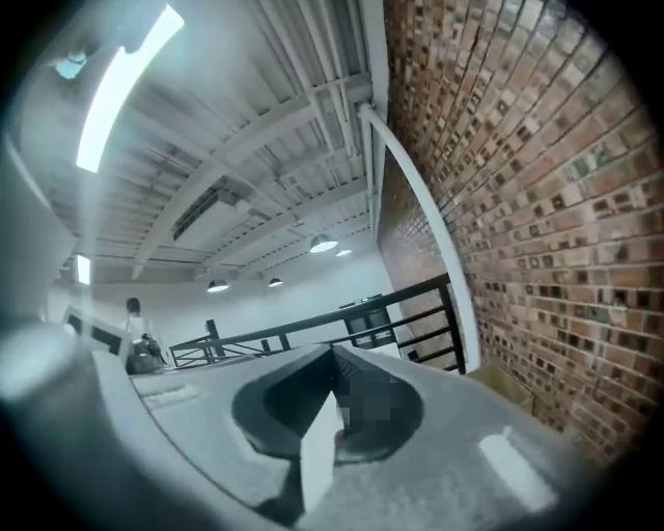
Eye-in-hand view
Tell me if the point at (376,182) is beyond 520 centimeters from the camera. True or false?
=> false
